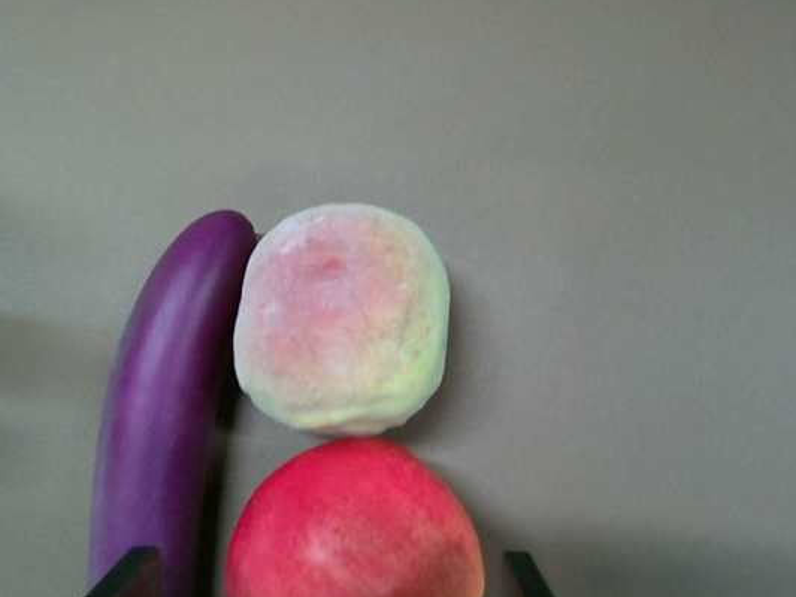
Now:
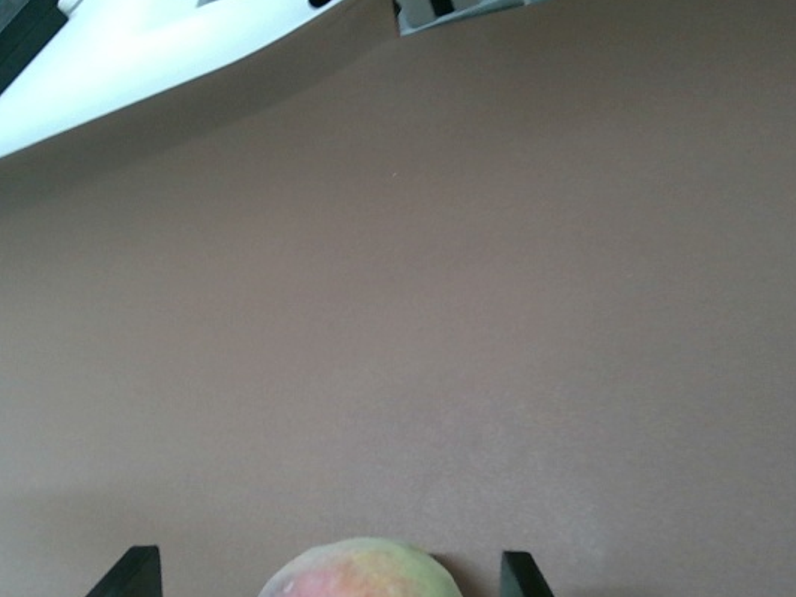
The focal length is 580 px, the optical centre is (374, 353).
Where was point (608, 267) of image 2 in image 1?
[639, 19]
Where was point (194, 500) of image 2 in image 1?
[173, 159]
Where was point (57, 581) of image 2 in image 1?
[7, 214]
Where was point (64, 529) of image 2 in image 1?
[16, 164]
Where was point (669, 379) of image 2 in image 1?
[660, 134]
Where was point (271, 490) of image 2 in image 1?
[259, 162]
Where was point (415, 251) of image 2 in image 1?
out of view
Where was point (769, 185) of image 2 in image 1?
out of view
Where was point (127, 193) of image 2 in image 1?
out of view
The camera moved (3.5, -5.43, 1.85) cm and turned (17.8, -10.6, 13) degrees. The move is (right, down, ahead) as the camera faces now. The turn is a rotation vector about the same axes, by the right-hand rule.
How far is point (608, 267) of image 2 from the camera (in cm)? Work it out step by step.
In image 1: (639, 19)
Lens distortion: small
Corrected for the turn = (639, 19) rotated by (-17.8, 10.6, -13) degrees = (672, 151)
Parallax in y = 151 − 267 = -116 px
Pixels from centre = 151 − 353 = -202 px
Depth = (focal length × move down − pixels from centre × move ahead) / parallax = (580 × (-5.43) − (-202) × 1.85) / (-116) = (-3149.4 − (-373.7)) / (-116) = -2775.7 / (-116) = 23.9 cm
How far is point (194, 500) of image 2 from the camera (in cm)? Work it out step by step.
In image 1: (173, 159)
Lens distortion: small
Corrected for the turn = (173, 159) rotated by (-17.8, 10.6, -13) degrees = (278, 383)
Parallax in y = 383 − 500 = -117 px
Pixels from centre = 383 − 353 = 30 px
Depth = (focal length × move down − pixels from centre × move ahead) / parallax = (580 × (-5.43) − 30 × 1.85) / (-117) = (-3149.4 − 55.5) / (-117) = -3204.9 / (-117) = 27.4 cm
